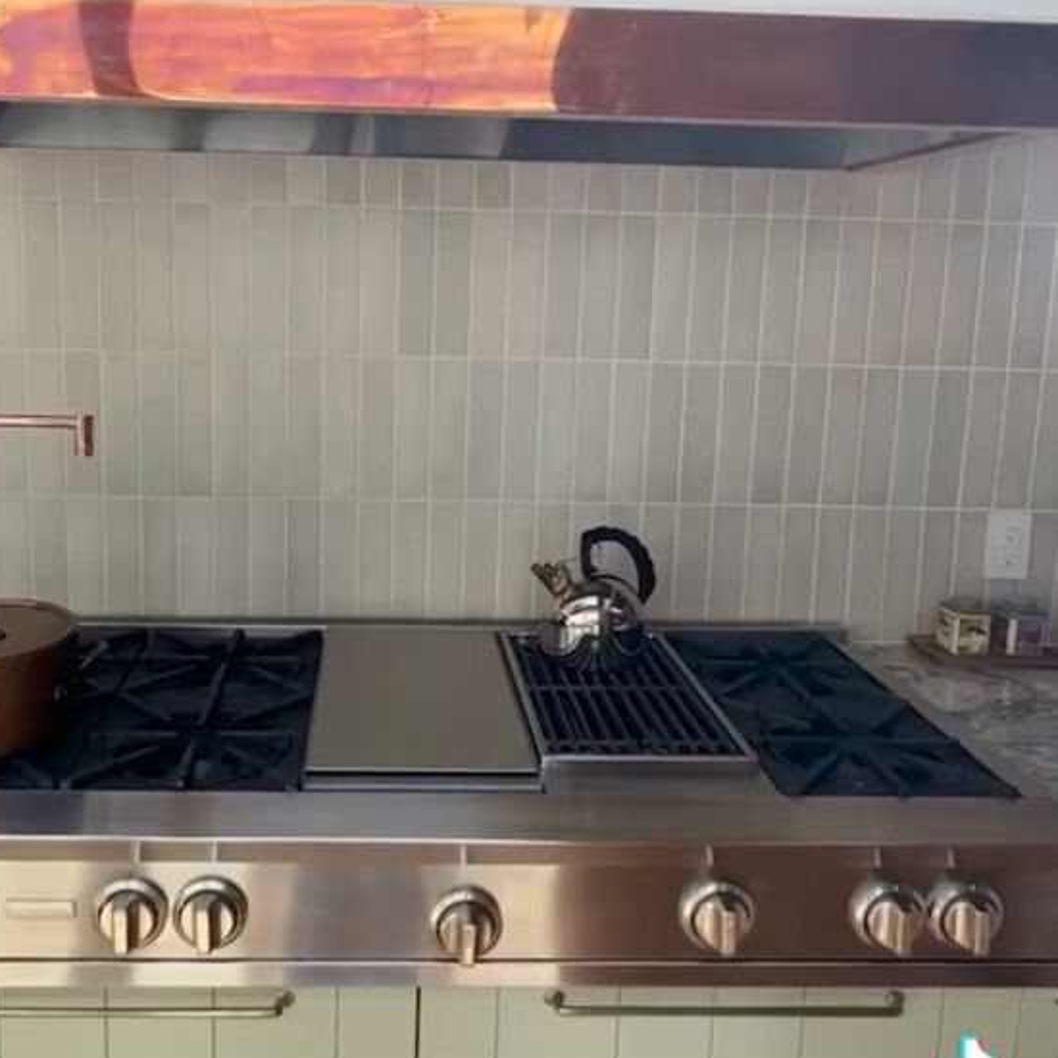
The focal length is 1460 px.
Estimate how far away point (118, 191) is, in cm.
217.1
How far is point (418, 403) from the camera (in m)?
2.23
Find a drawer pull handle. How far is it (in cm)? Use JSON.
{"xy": [102, 1010], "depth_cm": 170.1}
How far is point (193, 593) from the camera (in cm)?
226.4
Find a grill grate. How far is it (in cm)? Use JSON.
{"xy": [622, 706], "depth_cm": 194.6}
